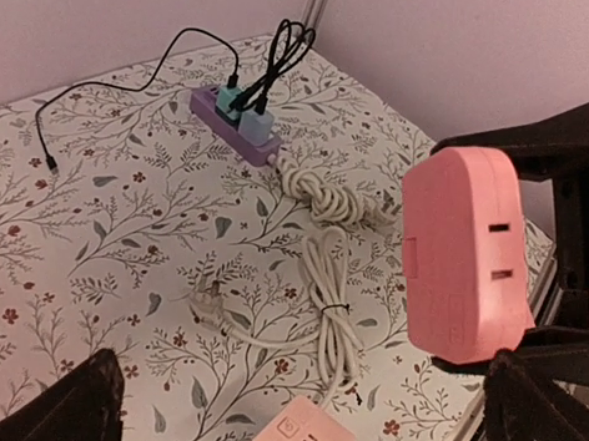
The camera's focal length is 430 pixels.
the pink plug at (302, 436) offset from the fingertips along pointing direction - 9.6 cm.
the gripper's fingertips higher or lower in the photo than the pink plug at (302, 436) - Higher.
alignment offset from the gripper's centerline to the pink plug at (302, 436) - Left by 0.1 cm; down by 20.7 cm.
